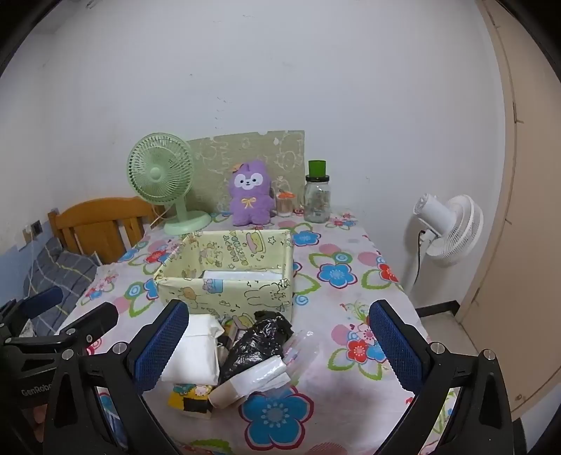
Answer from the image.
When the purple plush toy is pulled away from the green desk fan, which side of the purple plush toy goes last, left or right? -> left
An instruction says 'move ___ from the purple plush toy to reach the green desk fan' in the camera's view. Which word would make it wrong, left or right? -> right
